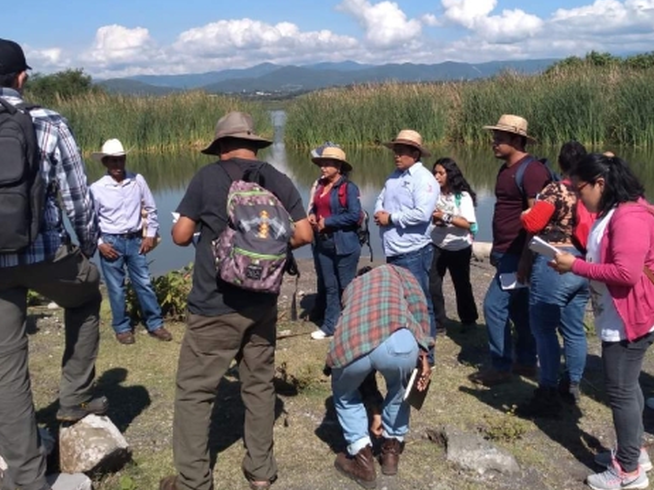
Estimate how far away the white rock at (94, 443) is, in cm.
319.7
